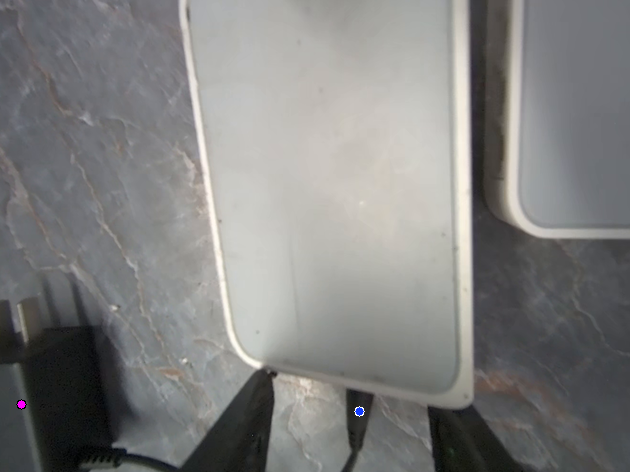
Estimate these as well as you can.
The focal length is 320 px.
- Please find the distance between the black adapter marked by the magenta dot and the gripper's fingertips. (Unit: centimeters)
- approximately 10.8 centimeters
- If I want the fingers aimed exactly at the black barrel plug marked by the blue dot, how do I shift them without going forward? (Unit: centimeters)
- 0.5 centimeters right, then 2.2 centimeters down
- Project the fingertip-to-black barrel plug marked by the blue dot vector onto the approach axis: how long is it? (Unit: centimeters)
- approximately 0.7 centimeters
